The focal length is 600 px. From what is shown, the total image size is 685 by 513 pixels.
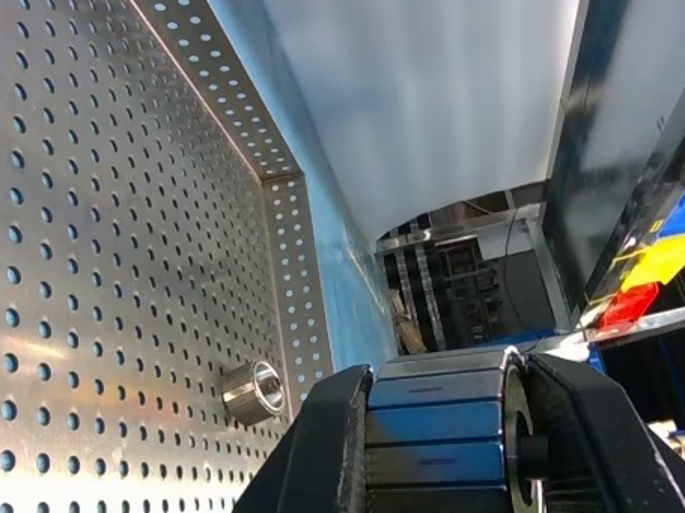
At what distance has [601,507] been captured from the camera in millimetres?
62

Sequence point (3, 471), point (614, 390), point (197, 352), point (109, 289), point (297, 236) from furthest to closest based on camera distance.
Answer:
1. point (297, 236)
2. point (197, 352)
3. point (109, 289)
4. point (3, 471)
5. point (614, 390)

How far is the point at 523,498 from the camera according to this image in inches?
3.37

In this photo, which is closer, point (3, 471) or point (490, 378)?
point (490, 378)

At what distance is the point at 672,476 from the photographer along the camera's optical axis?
6.3cm

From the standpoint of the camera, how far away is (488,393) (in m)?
0.089

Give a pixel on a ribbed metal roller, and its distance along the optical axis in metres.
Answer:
(444, 468), 0.085 metres

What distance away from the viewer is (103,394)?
0.873 ft

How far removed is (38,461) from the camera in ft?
0.726

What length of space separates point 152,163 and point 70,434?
0.649 feet

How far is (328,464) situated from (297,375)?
0.477 meters

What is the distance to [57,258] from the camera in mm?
261

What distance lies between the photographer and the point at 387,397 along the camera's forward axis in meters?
0.095

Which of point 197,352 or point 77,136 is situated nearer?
point 77,136

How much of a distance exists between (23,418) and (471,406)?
18.6cm

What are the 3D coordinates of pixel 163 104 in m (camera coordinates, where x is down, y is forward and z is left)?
(-0.105, 0.433, 0.124)

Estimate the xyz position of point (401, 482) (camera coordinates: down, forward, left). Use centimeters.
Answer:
(3.4, 8.7, -0.9)

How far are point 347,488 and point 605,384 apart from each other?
1.58 inches
